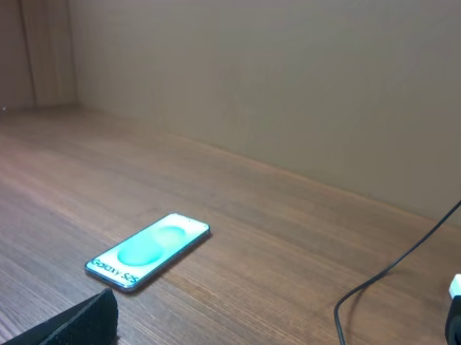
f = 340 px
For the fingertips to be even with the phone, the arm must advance 23 centimetres.
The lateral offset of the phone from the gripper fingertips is 17 centimetres left.
